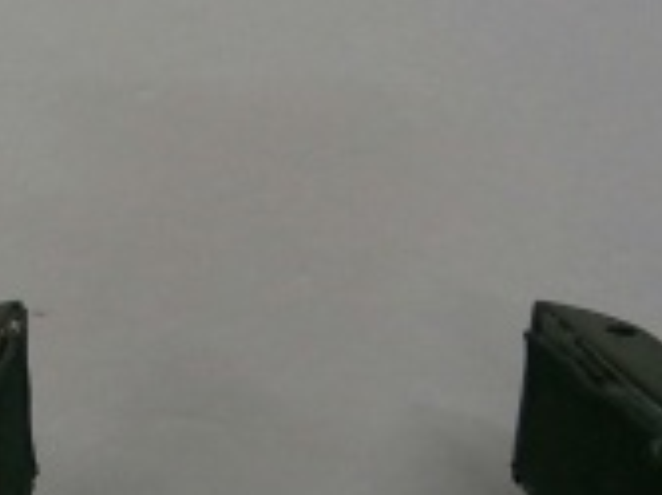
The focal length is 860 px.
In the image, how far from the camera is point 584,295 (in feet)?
0.448

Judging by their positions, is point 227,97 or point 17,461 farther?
point 227,97

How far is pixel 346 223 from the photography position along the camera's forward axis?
0.457 feet

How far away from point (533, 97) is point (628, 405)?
0.086 metres

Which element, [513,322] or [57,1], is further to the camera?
[57,1]

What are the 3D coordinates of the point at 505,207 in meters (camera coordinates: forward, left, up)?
(0.144, -0.027, 0.006)

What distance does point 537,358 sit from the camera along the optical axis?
9.6 cm

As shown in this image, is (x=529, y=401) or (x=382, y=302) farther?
(x=382, y=302)

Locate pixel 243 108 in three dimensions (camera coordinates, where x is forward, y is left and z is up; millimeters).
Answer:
(150, 16, 24)

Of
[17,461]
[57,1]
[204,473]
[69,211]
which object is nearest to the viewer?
[17,461]

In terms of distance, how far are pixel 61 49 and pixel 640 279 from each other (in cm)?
10.5

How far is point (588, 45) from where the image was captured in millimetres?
165

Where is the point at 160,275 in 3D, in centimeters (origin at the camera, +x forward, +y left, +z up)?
(13.1, 2.6, -0.4)

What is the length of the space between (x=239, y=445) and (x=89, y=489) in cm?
2.1

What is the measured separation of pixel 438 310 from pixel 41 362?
5.9 cm

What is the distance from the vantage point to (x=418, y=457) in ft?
0.391

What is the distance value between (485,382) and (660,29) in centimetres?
8.1

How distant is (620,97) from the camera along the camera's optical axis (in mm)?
159

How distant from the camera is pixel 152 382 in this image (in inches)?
4.76

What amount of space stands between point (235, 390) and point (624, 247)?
0.065 m

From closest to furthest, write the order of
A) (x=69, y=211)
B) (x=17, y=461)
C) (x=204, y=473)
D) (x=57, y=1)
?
(x=17, y=461), (x=204, y=473), (x=69, y=211), (x=57, y=1)

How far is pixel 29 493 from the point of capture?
0.347ft

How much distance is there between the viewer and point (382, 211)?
14.1cm
